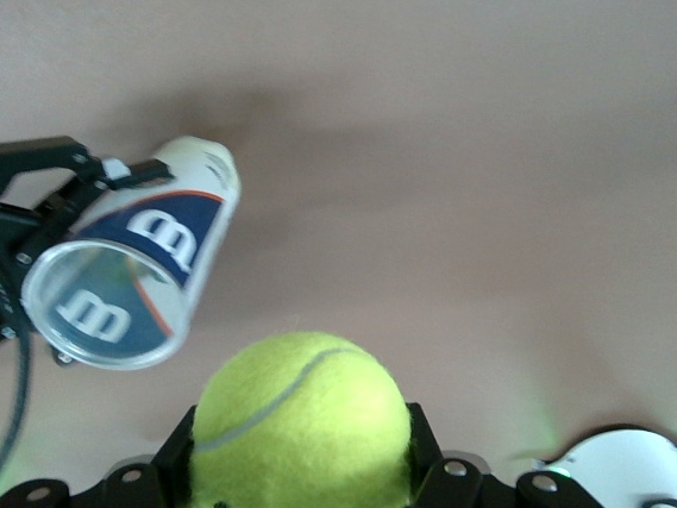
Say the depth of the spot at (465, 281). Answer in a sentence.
It's 47.7cm away.
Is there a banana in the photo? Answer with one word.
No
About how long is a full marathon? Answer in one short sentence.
A full marathon is about 42.2 kilometres long.
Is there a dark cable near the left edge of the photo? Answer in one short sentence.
Yes, a dark cable curves down near the left edge.
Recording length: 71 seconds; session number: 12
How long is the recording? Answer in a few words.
71 seconds
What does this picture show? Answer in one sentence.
A yellow-green tennis ball sits between black gripper parts at the bottom, while a black gripper at the left holds a white and blue cylindrical container against a plain beige background.
